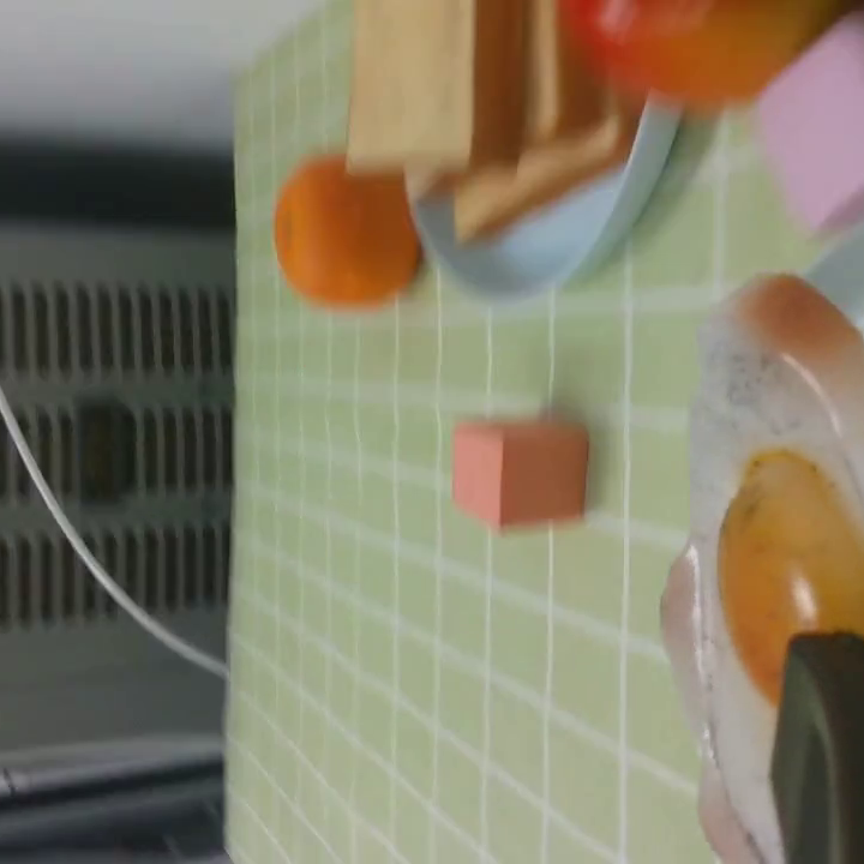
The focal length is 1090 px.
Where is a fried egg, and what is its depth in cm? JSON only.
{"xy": [811, 503], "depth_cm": 11.4}
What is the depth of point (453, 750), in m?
0.484
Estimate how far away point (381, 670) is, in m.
0.558
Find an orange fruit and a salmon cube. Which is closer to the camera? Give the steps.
Orange fruit: pixel (339, 235), depth ≈ 47.4 cm
Salmon cube: pixel (519, 469), depth ≈ 37.0 cm
Depths: 37.0 < 47.4
Closer to the camera: salmon cube
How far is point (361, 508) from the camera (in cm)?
57.7
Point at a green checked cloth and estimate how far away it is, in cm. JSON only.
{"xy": [391, 600], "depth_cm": 54.3}
